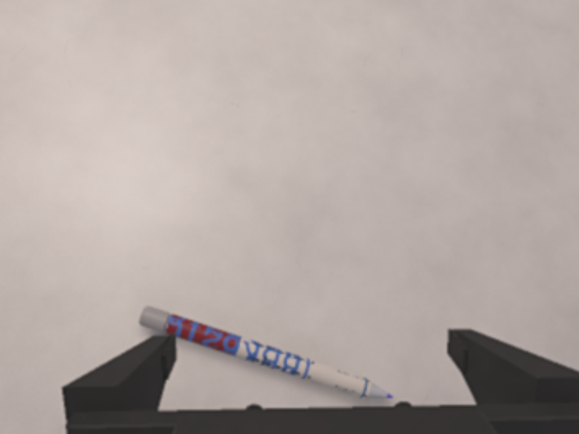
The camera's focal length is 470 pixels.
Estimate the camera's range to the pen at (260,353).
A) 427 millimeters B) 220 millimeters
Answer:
B
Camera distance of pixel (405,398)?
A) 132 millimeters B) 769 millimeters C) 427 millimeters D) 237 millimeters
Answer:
D
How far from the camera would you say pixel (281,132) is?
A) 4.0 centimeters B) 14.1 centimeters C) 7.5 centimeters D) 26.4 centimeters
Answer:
D
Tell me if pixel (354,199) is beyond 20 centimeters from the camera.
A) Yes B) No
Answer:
A
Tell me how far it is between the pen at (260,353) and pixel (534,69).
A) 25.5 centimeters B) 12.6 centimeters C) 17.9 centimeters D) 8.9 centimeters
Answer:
A
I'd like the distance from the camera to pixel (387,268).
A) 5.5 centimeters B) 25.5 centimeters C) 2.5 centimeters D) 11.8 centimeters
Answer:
B
